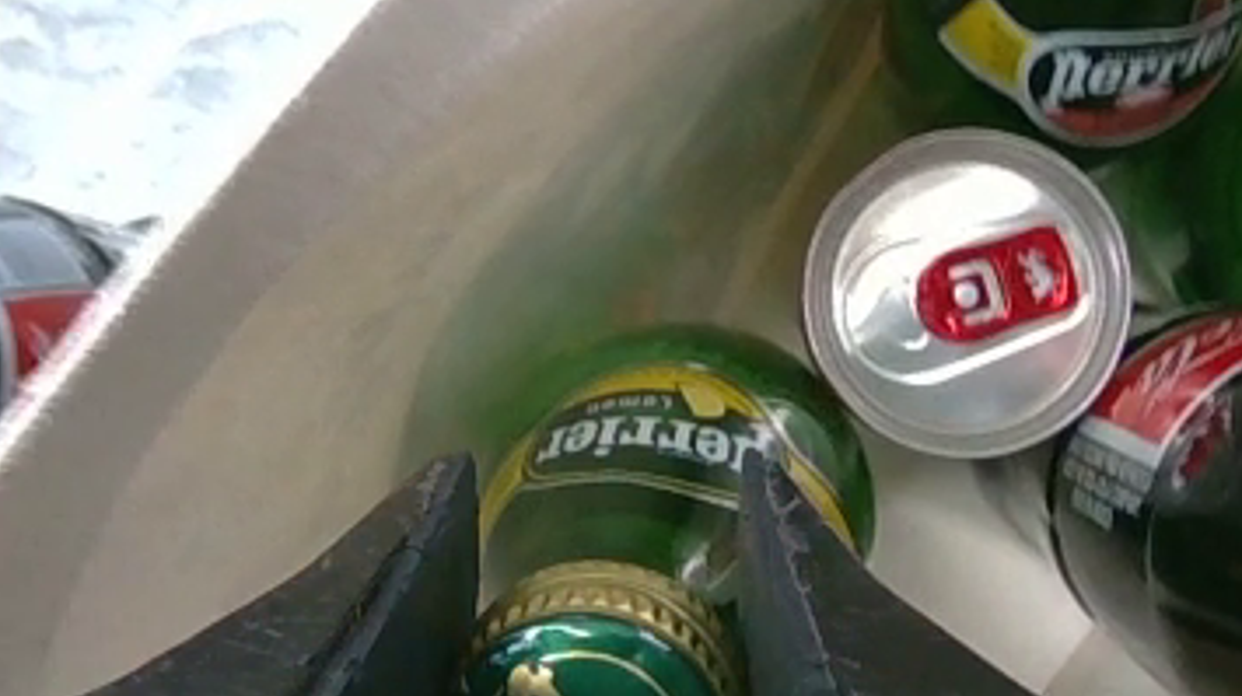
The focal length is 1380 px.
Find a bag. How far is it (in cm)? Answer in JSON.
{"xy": [474, 159], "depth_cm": 14.3}
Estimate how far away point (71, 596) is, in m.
0.136
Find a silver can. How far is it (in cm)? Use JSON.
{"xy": [963, 264], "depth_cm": 21.7}
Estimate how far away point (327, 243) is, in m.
0.127
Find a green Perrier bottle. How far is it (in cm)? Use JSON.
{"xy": [1072, 1], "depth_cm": 21.3}
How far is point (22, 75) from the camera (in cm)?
37.2
